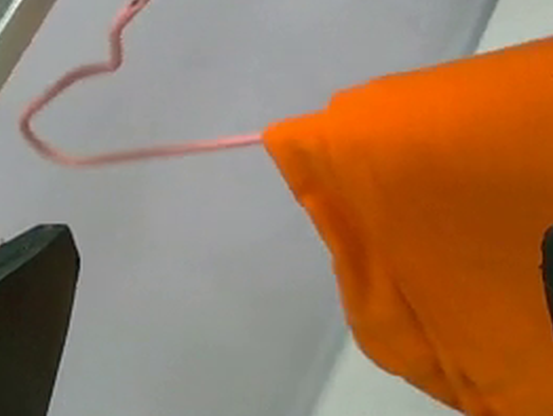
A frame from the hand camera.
Query: Ranking pixel <435, 127> and pixel <110, 191> by distance from the camera, which comes out farther?
Result: Pixel <110, 191>
Query: Let me know the depth of pixel <174, 288>.
Result: 67.8 cm
Query: Depth of pixel <264, 66> from the viewer?
Result: 71.9 cm
Query: Can you tell how far pixel <269, 233> is from the camera?
Result: 73.3 cm
Query: how about pixel <465, 231>, is it farther than 11 cm from the camera
Answer yes or no.
Result: Yes
Query: Guess how far pixel <28, 165> is from the lens.
Result: 59.7 cm
